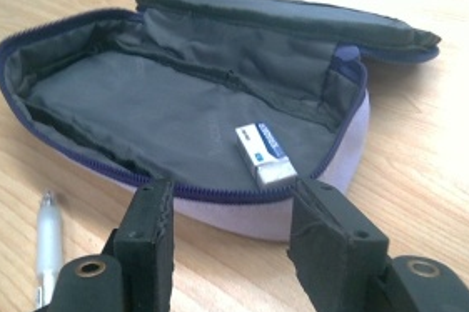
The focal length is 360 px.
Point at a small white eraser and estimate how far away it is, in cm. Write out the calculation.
Location: (271, 167)
Edge pixels: (247, 163), (279, 145)
Apparent size = sqrt((279 - 247)**2 + (163 - 145)**2) = 37 px
Actual size ~ 1.9 cm
Distance from the camera = focal length * actual size / apparent size = 360 * 1.9 / 37 = 18.5 cm
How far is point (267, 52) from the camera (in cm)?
22.8
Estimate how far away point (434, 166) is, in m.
0.19
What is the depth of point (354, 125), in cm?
17.1
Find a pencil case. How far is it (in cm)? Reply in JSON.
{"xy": [134, 85], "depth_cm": 24.7}
